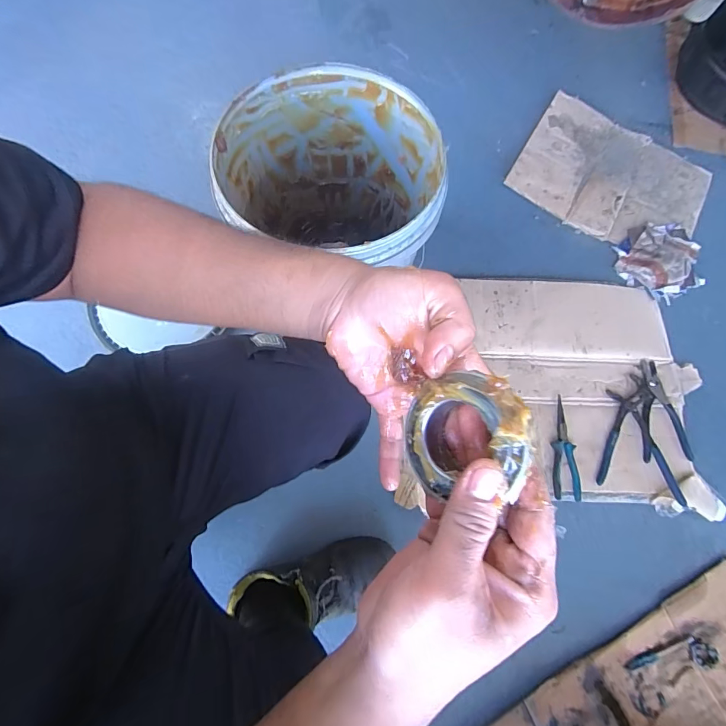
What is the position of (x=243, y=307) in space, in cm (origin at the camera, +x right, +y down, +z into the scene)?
(-8.6, -4.0, 28.5)

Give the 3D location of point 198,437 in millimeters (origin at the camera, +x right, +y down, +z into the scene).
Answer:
(-184, 84, 445)

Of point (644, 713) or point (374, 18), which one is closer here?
point (644, 713)

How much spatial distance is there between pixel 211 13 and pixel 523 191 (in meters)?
1.048

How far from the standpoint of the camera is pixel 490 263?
2.968 ft

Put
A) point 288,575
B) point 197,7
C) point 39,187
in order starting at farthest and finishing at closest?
1. point 197,7
2. point 288,575
3. point 39,187

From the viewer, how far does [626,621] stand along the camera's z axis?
70.1 cm

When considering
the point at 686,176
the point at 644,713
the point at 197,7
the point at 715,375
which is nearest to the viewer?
the point at 644,713

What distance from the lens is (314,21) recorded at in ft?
3.779

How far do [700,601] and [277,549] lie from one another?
30.29 inches

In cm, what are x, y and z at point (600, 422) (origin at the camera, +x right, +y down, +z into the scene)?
(48.4, 12.1, 80.9)

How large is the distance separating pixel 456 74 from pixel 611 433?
1034 mm

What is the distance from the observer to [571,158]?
101.9cm

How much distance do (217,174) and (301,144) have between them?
20.8 cm

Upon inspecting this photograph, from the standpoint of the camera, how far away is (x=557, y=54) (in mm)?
1213

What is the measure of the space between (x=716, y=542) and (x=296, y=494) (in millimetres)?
813

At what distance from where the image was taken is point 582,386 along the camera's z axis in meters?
0.833

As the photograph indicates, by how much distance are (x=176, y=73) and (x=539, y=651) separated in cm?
150.9

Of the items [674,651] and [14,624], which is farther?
[674,651]

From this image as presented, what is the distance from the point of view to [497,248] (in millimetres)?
918

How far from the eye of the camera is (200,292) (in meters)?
0.284

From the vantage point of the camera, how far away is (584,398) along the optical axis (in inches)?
32.54

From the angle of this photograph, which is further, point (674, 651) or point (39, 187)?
point (674, 651)
